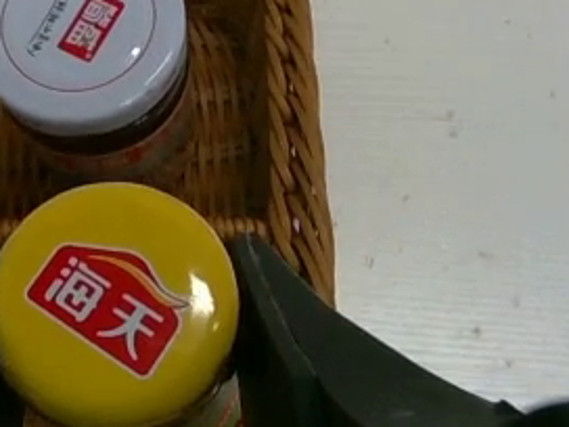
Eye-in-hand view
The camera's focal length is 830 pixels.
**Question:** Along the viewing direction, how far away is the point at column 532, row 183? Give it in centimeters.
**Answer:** Roughly 33.7 cm.

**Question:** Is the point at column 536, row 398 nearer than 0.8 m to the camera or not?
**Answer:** Yes.

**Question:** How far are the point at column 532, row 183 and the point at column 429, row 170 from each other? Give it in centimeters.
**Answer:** Roughly 4.0 cm.

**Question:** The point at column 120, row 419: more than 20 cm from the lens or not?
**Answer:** No.

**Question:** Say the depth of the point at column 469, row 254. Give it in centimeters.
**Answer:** Roughly 32.3 cm.

